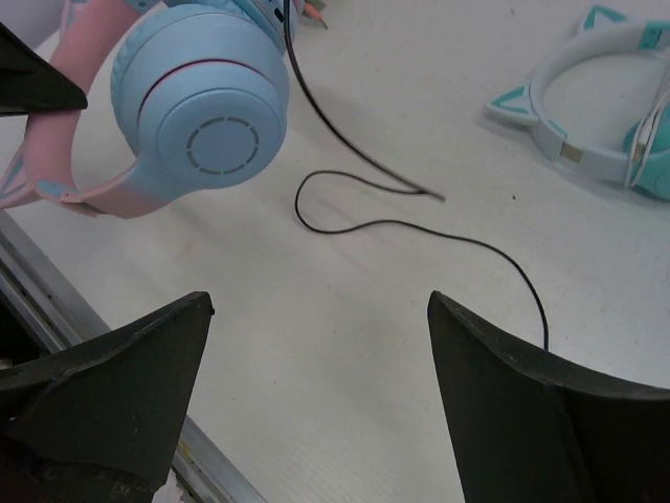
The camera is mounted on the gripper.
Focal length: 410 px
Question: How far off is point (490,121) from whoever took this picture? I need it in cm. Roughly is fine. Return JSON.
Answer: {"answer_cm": 41}

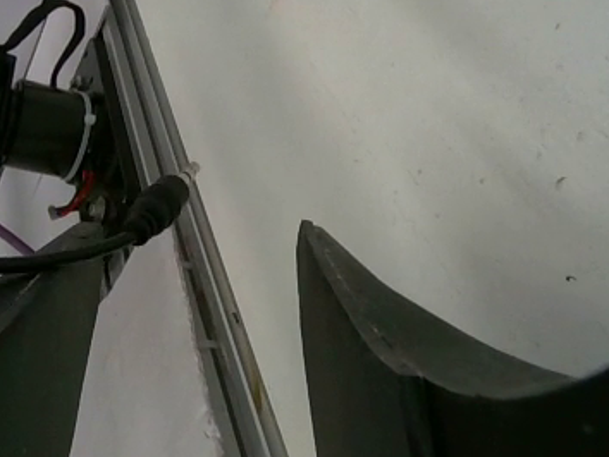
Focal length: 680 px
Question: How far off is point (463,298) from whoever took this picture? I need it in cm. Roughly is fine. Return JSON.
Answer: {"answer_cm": 19}

